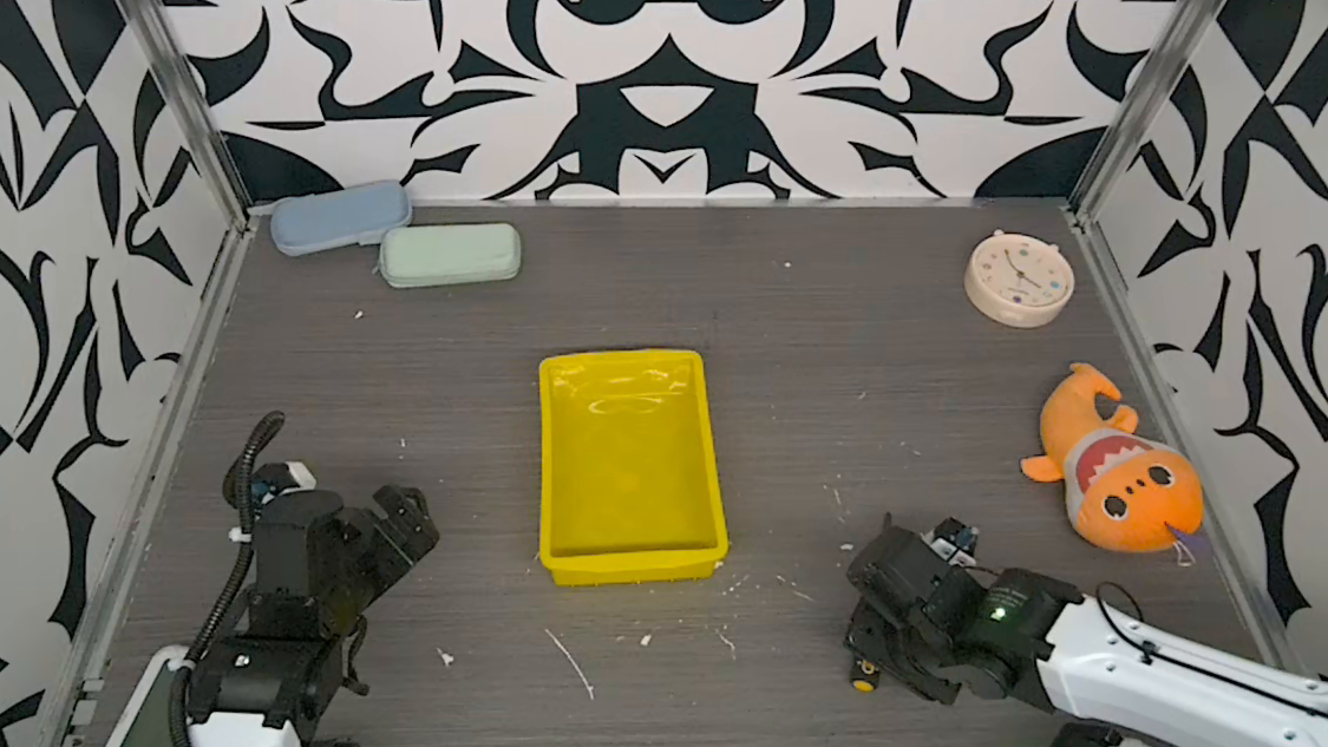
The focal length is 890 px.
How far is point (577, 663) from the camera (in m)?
0.850
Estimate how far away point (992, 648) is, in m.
0.600
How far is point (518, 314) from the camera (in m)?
1.131
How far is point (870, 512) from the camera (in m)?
0.947
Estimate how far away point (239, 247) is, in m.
1.252
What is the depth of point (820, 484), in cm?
96.9
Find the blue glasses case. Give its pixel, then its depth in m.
(299, 225), 1.181 m
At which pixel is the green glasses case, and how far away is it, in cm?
(462, 250), 114.5 cm
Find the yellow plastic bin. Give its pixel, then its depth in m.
(632, 491), 0.972 m
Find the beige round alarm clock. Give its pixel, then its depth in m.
(1016, 280), 1.122 m
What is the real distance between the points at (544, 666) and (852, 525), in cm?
34.5
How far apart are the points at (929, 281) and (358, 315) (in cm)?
72.5
